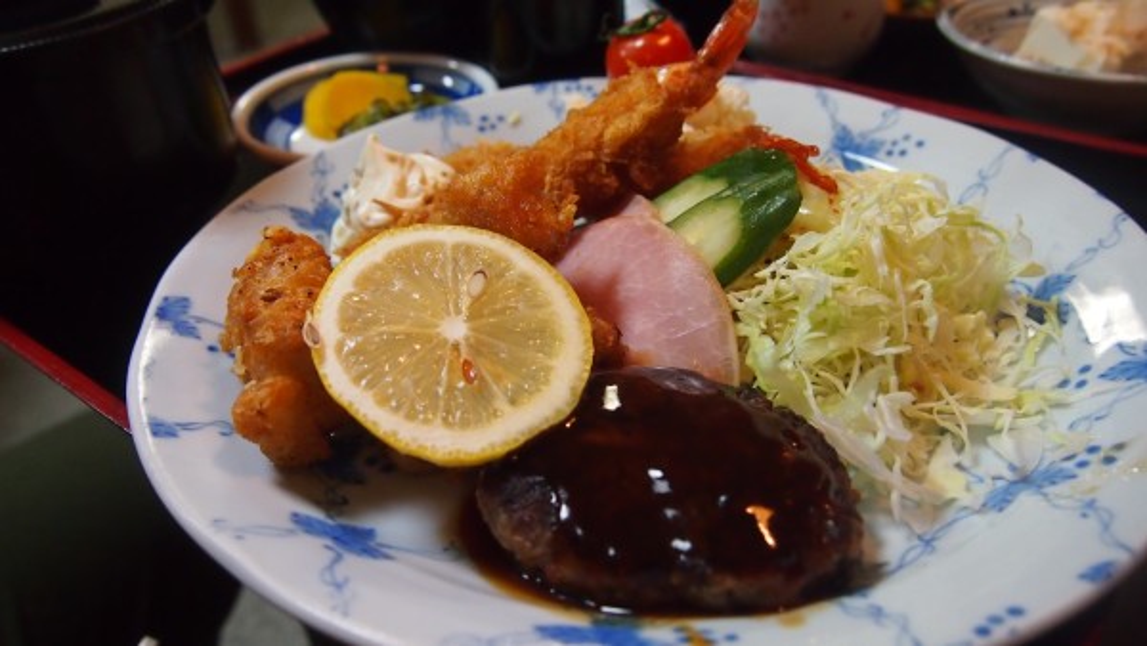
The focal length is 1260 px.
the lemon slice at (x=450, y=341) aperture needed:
6.4 centimeters.
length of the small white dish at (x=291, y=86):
10.0 centimeters.
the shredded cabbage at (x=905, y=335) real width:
8.7 centimeters.
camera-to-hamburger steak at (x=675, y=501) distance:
26.1 centimeters.
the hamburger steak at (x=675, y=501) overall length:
8.0 centimeters.
